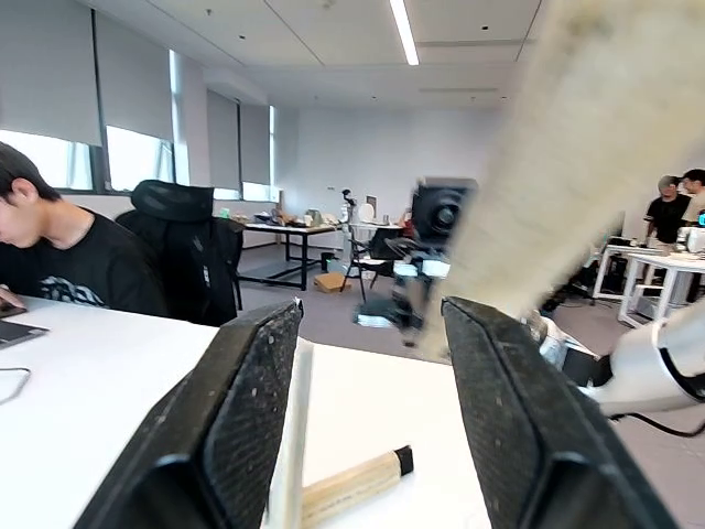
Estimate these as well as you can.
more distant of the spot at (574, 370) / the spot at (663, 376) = the spot at (574, 370)
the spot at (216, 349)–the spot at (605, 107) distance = 13.9 centimetres
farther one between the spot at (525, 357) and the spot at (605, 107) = the spot at (605, 107)
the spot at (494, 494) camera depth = 6.6 centimetres
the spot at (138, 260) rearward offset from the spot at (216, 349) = 82.2 centimetres
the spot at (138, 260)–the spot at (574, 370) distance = 99.0 centimetres
